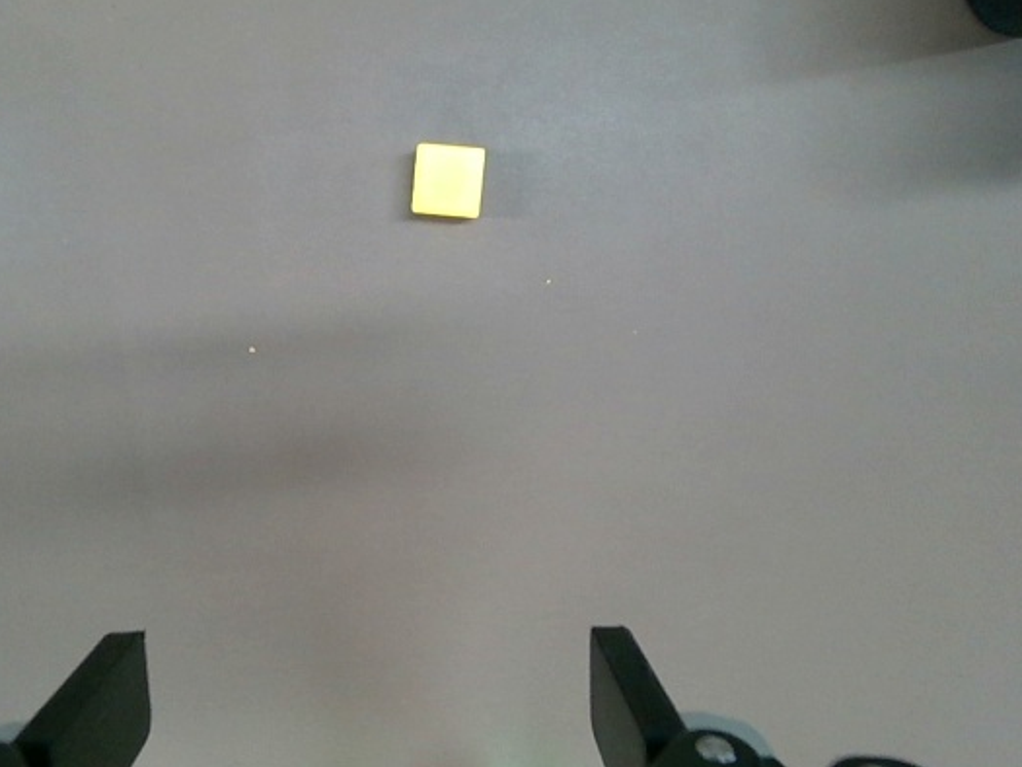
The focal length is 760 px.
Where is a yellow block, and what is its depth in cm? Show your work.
Pixel: (448, 180)
Edges: (410, 179), (484, 184)
Span in the image = √((484 − 410)² + (184 − 179)²) = 74 px
Physical span ≈ 5.3 cm
Distance from the camera = focal length × physical span / span in the image = 760 × 5.3 / 74 = 54.4 cm
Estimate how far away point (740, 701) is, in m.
0.671
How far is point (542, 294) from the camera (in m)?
0.602
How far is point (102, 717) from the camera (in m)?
0.128
